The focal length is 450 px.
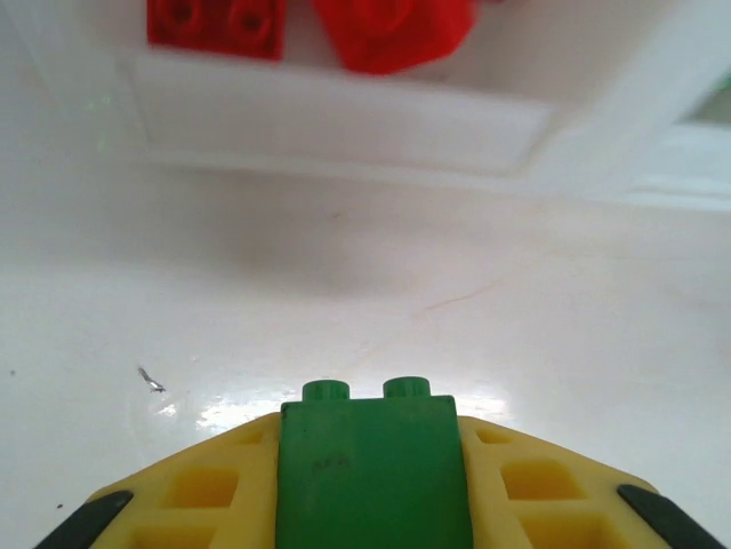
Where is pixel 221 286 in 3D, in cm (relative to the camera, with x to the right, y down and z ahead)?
(-4.6, 0.4, 14.2)

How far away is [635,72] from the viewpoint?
92 mm

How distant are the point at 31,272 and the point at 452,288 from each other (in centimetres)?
13.2

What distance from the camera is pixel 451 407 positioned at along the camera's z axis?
0.248ft

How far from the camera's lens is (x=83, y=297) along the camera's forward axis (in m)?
0.135

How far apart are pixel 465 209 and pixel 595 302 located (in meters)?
0.065

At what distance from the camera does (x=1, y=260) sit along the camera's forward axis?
129mm

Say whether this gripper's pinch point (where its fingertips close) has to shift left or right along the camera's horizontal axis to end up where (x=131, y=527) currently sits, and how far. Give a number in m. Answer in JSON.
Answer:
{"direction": "left", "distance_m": 0.030}

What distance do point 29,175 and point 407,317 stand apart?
0.122 m

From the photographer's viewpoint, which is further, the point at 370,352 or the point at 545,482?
the point at 370,352

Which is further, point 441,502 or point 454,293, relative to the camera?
point 454,293

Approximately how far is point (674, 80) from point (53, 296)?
167 mm

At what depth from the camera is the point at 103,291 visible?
136 mm

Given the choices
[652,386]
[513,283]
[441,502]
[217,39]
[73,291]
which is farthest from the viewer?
[652,386]

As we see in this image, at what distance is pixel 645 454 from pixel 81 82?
24.7cm

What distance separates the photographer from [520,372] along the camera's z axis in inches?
6.68

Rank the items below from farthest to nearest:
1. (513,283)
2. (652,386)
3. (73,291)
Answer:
1. (652,386)
2. (513,283)
3. (73,291)

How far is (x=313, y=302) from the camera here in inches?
5.86

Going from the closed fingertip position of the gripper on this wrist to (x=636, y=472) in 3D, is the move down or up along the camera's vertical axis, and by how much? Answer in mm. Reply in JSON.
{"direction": "down", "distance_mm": 51}

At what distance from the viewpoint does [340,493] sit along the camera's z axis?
6.7cm

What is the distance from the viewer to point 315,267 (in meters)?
0.146

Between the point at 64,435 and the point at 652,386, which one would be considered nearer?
the point at 64,435

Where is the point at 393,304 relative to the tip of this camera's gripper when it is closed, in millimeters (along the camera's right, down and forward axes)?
(8, -24, 61)

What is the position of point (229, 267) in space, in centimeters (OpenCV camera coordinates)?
(-4.3, -0.2, 14.1)

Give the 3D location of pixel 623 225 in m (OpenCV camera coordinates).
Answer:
(0.095, -0.018, 0.165)

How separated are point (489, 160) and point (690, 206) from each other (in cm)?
10.8

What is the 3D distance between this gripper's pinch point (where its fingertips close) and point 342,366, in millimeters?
63
